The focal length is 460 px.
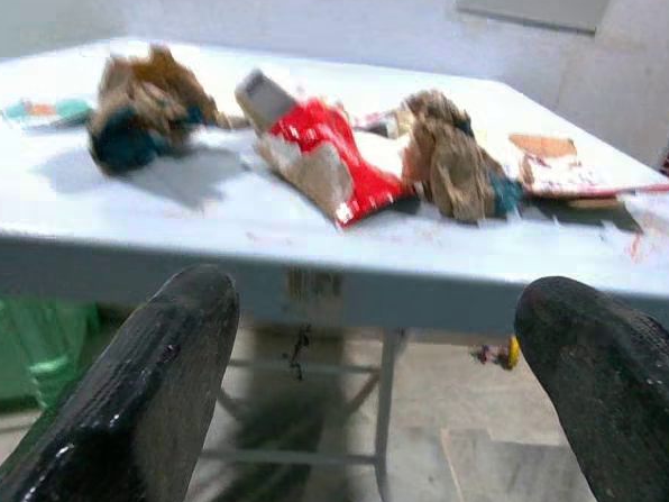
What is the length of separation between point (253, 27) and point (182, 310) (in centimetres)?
97.1

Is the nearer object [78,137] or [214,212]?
[214,212]

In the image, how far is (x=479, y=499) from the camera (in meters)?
0.936

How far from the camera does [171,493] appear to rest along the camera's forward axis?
2.76 inches

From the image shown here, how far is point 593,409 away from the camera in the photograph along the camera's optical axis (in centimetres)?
7.4

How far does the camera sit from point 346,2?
0.901 m

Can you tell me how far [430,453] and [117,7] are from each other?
3.768 feet

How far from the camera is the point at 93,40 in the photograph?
0.922 metres

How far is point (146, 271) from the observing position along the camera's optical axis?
0.249 m

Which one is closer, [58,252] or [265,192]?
[58,252]

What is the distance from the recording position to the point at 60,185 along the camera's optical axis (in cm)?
28.8

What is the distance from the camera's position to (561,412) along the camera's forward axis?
0.084 metres

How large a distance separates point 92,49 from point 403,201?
2.276 ft

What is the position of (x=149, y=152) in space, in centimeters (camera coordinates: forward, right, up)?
(32.4, -13.1, 7.0)

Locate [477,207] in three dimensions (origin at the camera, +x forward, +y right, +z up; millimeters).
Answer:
(311, 99, 30)

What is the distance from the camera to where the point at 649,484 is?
0.062 meters

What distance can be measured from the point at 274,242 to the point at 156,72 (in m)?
0.142

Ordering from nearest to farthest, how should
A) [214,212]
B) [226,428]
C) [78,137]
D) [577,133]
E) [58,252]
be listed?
[58,252]
[214,212]
[78,137]
[577,133]
[226,428]

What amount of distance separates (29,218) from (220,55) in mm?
693

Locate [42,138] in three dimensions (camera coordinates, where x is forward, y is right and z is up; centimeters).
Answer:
(35.2, -22.4, 8.6)

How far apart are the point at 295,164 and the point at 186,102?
8.7cm

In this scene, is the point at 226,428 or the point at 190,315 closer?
the point at 190,315

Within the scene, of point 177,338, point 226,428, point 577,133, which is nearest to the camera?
point 177,338
